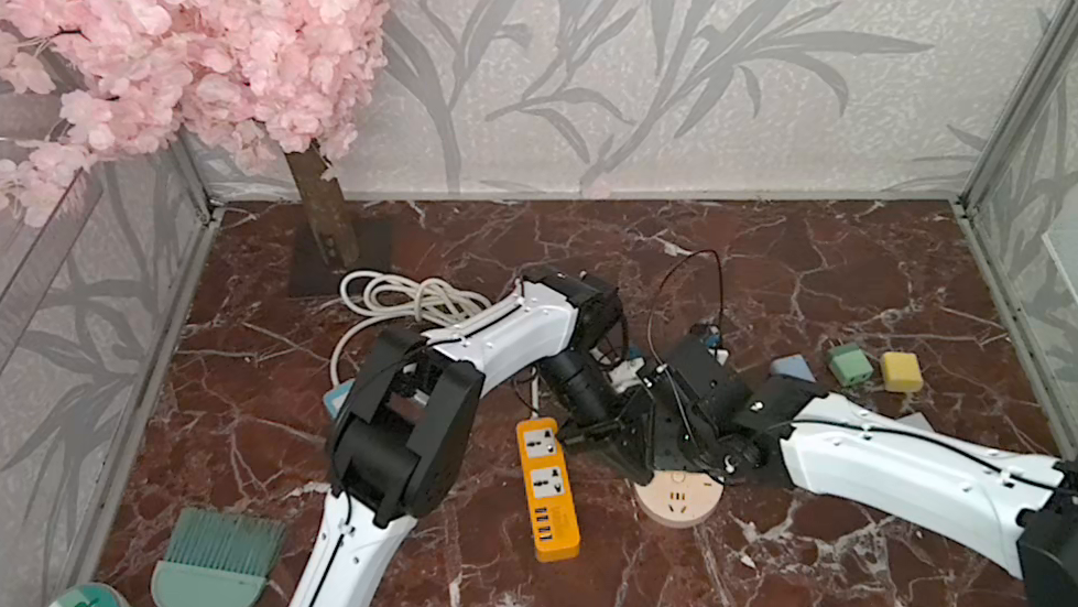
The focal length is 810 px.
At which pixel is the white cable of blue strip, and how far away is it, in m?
(379, 296), 1.098 m
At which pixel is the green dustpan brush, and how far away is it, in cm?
(216, 566), 87.5 cm
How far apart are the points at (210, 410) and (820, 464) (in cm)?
74.8
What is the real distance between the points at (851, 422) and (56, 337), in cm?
86.2
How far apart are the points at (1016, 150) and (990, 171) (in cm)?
5.5
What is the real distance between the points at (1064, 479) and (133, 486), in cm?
92.3
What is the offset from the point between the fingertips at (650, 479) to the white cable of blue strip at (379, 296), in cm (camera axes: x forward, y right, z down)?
19.5, -34.4, -19.7
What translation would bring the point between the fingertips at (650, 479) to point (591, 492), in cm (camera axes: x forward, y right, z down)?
3.1, -6.3, 2.3
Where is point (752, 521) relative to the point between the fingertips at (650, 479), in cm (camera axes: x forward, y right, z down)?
1.2, 11.7, 5.0
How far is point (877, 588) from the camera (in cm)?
86.4
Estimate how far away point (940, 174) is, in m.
1.239
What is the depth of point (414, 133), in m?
1.183
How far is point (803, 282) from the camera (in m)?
1.130
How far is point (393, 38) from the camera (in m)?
1.063
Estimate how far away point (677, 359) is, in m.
0.690
